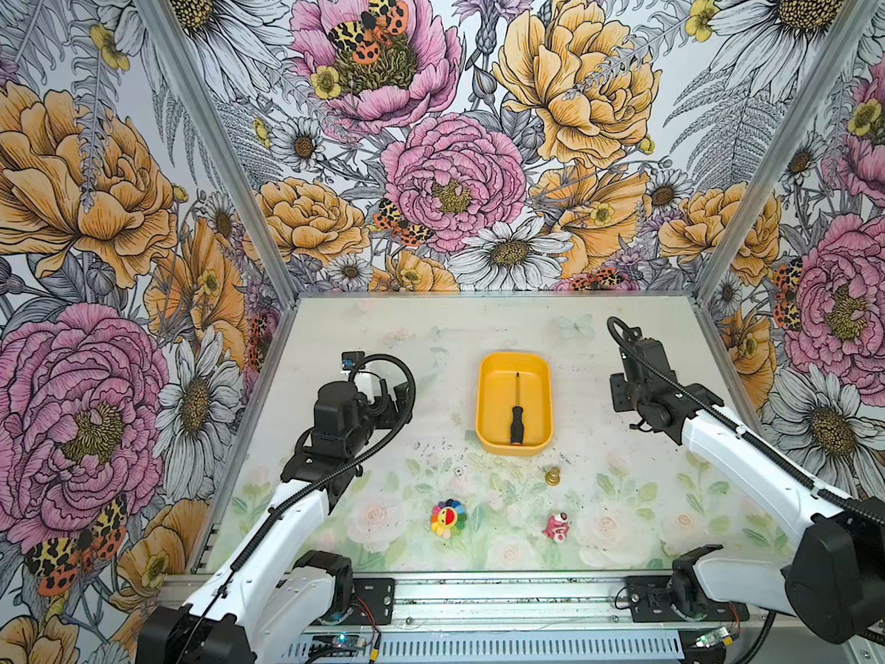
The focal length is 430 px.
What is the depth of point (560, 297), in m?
1.263
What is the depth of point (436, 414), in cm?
99.9
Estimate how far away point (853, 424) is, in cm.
78.2
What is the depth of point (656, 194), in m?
1.041
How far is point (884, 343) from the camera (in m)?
0.722
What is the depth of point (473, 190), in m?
1.031
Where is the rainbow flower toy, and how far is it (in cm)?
(448, 517), 83.4 cm
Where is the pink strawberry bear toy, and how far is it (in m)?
(557, 527), 0.794 m
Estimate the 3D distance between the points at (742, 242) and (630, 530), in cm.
76.5
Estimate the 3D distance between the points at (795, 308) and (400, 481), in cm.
91.0
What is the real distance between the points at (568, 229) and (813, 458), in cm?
72.7
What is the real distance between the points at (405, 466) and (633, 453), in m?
0.490
